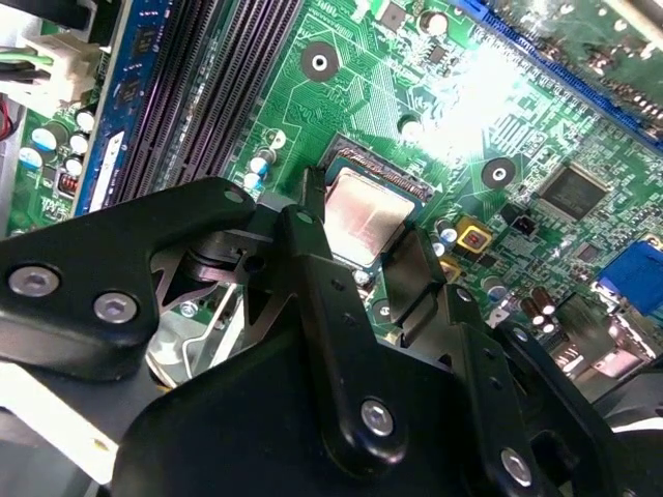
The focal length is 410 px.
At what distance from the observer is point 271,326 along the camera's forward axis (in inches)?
3.79

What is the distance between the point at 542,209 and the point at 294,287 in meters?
0.114

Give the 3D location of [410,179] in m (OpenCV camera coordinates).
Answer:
(0.029, -0.024, 0.149)

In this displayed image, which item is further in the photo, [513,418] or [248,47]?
[248,47]

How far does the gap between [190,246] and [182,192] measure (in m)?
0.014

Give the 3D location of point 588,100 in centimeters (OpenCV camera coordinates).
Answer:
(8.1, -4.5, 12.7)

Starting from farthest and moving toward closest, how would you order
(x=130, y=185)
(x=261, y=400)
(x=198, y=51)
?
1. (x=130, y=185)
2. (x=198, y=51)
3. (x=261, y=400)

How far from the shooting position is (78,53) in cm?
11.6

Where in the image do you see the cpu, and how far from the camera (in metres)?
(363, 212), 0.153 metres

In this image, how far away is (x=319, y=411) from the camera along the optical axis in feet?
0.220

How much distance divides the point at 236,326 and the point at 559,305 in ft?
0.466

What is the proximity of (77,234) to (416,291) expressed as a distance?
97 millimetres

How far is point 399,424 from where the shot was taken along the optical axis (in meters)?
0.066

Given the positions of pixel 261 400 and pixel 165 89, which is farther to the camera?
pixel 165 89

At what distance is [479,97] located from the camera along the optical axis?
0.136m

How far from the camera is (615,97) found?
11.0 centimetres

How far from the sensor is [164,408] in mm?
58

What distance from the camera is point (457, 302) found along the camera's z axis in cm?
11.9
